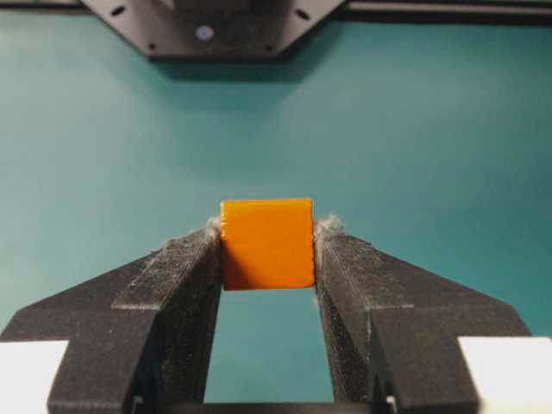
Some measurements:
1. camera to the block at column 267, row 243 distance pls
The block at column 267, row 243 sits about 15.6 centimetres away.
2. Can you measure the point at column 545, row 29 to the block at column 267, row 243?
I'd say 35.2 centimetres.
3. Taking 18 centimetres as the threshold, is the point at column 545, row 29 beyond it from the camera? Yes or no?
Yes.
